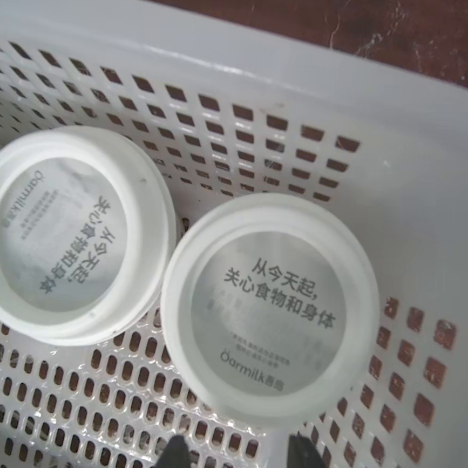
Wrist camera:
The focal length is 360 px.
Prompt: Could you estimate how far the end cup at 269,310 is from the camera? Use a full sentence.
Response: From where the picture was taken, the end cup at 269,310 is about 4.6 in away.

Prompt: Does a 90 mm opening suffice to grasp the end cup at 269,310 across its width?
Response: yes

